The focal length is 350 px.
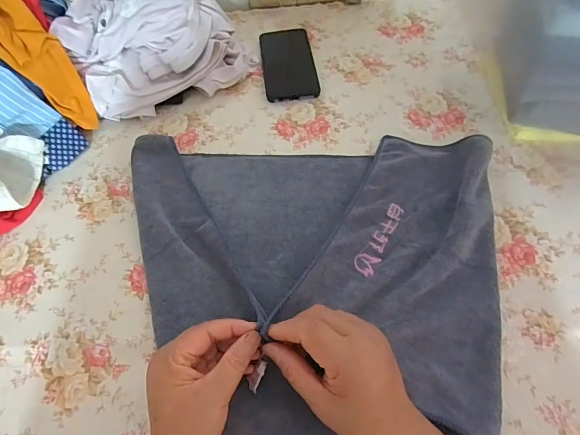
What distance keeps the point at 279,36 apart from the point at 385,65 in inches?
6.92

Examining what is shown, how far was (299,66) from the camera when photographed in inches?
21.82

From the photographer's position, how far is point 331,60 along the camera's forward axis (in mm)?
573

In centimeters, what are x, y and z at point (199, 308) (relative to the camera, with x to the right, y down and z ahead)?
(-9.6, 9.6, 35.8)

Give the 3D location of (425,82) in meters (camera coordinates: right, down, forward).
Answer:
(0.197, -0.196, 0.541)

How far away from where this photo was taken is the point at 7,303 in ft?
1.202

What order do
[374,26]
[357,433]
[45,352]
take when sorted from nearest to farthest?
[357,433]
[45,352]
[374,26]

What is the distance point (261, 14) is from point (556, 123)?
494 mm

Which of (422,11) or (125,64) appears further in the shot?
(422,11)

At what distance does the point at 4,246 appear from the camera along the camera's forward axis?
404mm

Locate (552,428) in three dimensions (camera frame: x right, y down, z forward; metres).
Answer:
(0.225, 0.182, 0.309)

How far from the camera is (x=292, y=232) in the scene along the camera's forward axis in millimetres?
409

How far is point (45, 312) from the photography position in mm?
361

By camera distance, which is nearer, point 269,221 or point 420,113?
point 269,221

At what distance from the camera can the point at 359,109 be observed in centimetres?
51.4

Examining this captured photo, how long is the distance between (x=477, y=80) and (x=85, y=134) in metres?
0.572

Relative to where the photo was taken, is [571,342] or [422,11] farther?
[422,11]

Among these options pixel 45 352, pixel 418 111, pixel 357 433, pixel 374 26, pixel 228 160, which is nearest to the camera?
pixel 357 433

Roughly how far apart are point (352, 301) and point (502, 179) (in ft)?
0.823

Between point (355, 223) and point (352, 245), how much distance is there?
2.6 centimetres

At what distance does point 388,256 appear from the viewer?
0.382 metres

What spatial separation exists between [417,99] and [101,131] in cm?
45.5

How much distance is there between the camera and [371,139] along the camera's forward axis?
483 millimetres
